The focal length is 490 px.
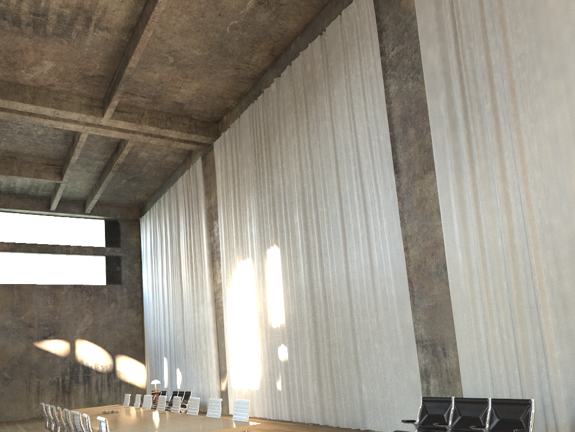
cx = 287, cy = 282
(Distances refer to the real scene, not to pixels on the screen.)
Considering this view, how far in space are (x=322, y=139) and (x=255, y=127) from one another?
132 inches

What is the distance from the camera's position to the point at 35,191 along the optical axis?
68.0ft

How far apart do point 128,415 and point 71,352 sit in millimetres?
14008

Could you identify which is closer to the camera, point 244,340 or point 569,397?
point 569,397

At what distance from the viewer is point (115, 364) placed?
22272 millimetres

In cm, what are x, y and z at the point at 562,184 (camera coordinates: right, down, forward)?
(356, -128, 639)

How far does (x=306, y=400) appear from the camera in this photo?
1126 cm

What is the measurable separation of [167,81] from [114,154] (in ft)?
16.2

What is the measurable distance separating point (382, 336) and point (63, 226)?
45906mm

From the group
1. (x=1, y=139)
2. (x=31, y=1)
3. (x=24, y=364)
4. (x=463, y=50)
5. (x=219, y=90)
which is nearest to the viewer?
(x=463, y=50)

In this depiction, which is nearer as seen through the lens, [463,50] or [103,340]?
[463,50]

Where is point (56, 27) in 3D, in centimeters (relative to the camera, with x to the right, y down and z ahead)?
(-523, -577, 1119)

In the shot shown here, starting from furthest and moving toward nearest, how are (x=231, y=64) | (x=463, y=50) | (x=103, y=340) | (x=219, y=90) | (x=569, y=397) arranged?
(x=103, y=340) > (x=219, y=90) > (x=231, y=64) > (x=463, y=50) > (x=569, y=397)

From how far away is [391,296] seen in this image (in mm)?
9041

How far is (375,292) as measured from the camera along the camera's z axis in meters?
9.40

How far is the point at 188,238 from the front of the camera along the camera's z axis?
17737 mm

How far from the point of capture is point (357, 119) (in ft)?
32.6

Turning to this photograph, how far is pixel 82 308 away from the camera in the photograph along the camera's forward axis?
2196cm

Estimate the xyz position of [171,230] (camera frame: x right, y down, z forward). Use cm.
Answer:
(-458, -207, 1947)

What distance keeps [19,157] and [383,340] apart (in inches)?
591

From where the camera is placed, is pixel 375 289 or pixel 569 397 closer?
pixel 569 397

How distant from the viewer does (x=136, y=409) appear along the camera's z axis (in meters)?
10.5

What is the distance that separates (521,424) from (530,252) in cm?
230
